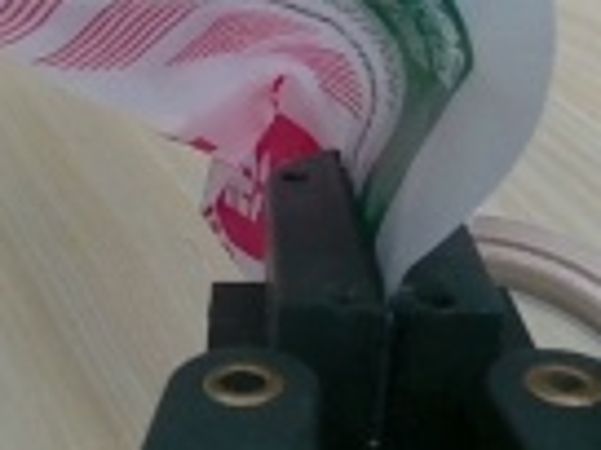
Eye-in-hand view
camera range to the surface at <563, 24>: 36 centimeters
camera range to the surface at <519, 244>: 17 centimeters
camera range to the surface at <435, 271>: 9 centimeters
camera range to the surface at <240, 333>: 9 centimeters
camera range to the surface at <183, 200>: 30 centimeters
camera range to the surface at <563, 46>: 35 centimeters
